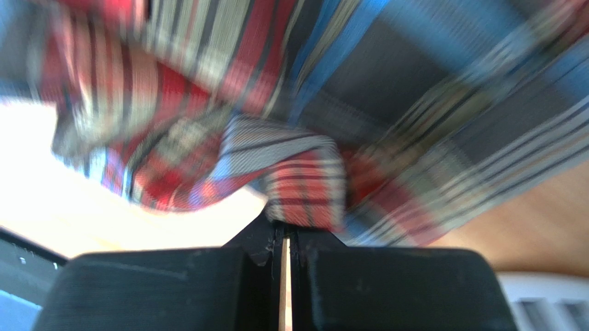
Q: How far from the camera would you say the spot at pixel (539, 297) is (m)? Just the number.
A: 0.177
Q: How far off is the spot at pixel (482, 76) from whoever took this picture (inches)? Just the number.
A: 5.4
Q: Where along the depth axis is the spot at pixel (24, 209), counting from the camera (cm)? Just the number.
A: 26.4
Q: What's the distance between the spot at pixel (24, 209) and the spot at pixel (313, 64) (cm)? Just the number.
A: 29.0
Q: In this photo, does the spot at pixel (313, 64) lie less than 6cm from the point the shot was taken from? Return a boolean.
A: False
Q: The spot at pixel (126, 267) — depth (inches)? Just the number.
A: 1.3
